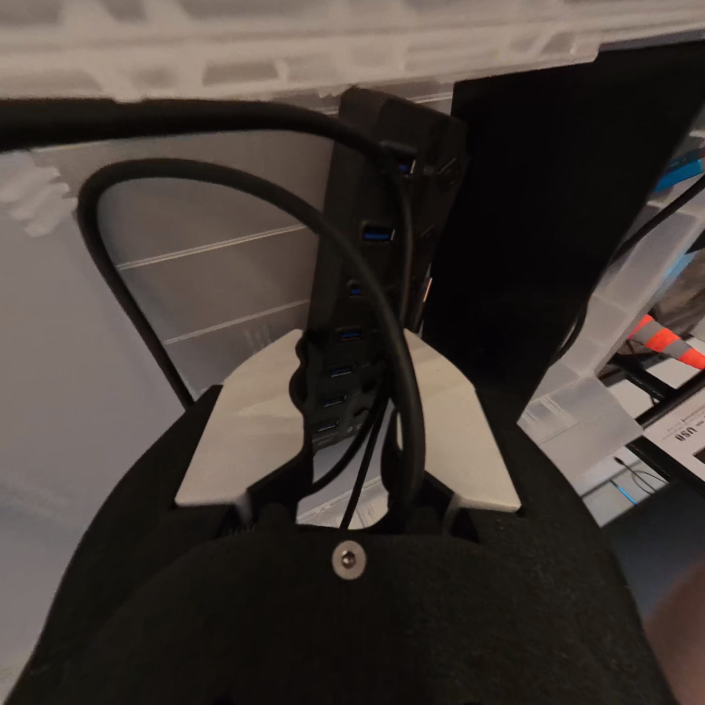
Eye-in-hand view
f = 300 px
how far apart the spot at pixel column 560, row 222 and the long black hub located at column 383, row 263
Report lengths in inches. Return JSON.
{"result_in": 2.3}
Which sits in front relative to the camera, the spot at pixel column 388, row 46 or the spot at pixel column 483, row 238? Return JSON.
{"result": "spot at pixel column 388, row 46"}
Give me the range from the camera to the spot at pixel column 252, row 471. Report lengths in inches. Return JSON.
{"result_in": 2.6}
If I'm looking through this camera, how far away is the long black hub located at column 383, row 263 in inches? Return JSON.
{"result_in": 4.4}
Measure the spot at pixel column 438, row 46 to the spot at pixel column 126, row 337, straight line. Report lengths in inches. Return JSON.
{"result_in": 5.8}
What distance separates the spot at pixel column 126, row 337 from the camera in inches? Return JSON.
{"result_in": 4.7}
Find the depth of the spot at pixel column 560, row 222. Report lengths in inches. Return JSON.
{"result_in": 3.7}
